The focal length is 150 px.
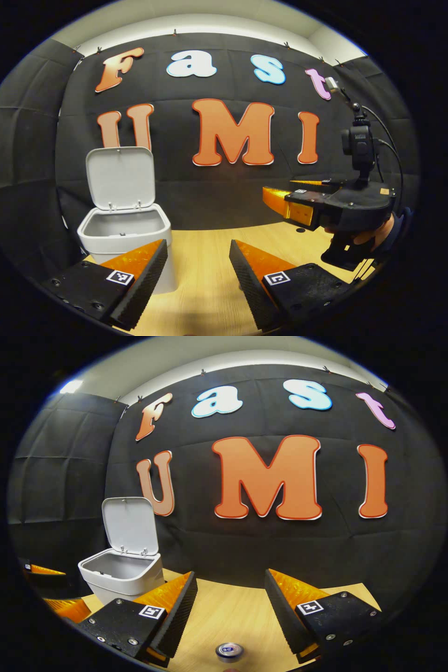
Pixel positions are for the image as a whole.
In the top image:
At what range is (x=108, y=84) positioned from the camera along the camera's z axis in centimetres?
53.8

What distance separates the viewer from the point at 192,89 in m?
0.622

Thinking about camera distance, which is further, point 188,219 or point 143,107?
point 188,219

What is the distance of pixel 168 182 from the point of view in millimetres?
698

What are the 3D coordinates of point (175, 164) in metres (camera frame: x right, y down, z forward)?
(-0.225, -0.019, 0.679)

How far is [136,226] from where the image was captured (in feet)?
1.438

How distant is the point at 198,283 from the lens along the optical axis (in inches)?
14.78

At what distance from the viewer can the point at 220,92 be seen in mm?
645

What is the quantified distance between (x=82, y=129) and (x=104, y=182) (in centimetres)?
53.4

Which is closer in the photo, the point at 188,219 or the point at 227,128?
the point at 227,128

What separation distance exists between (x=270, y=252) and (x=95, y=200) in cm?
75.2

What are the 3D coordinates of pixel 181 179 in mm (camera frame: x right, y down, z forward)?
(-204, 63, 702)

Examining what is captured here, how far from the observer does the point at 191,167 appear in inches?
27.24

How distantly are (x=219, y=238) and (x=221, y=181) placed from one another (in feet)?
1.138

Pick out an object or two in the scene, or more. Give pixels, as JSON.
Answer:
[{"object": "white desktop bin", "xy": [125, 233]}, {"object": "wooden table", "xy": [206, 289]}]

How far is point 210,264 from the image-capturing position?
0.496 metres

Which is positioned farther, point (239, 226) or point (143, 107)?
point (239, 226)

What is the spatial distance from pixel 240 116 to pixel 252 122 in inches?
2.53
